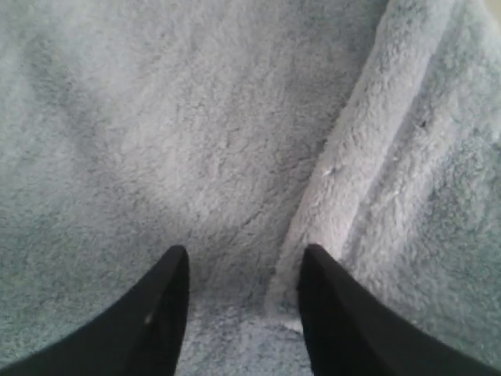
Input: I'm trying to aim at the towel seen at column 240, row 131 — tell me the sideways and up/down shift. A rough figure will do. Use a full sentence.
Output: For a straight-on approach to the towel seen at column 240, row 131, shift the end effector 2 mm to the left and 38 mm up.
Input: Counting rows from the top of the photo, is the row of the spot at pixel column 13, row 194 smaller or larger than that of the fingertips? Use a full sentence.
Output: The row number is smaller for the spot at pixel column 13, row 194.
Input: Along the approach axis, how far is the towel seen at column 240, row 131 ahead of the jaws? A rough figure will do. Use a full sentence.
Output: The approach depth from the fingertips to the towel seen at column 240, row 131 is about 30 mm.
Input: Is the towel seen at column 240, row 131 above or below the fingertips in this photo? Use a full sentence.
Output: The towel seen at column 240, row 131 appears above the fingertips in the photo.
